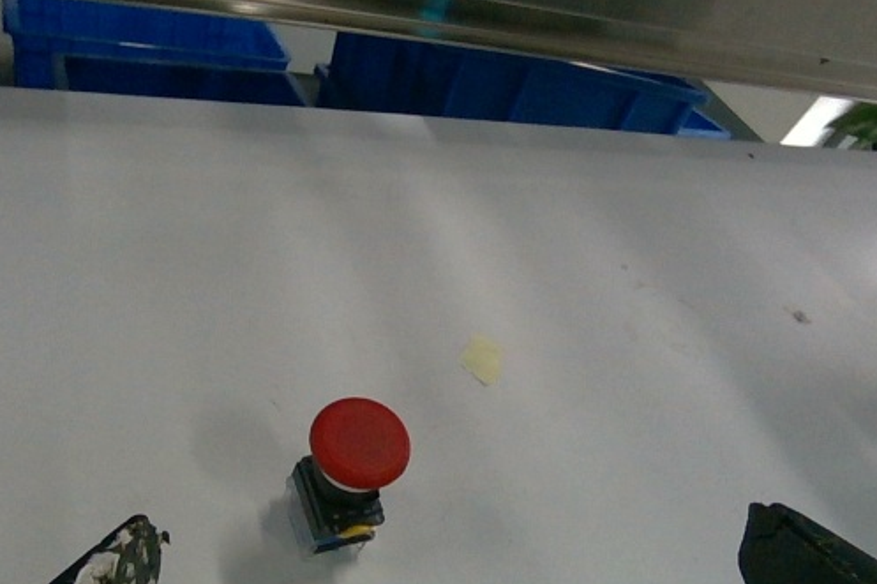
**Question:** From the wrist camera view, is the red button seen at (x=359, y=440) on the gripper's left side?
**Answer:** yes

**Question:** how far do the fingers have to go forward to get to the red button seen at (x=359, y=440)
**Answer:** 14.0 centimeters

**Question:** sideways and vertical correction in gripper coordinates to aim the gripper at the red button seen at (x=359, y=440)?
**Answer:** 2.2 centimeters to the left, 8.4 centimeters down

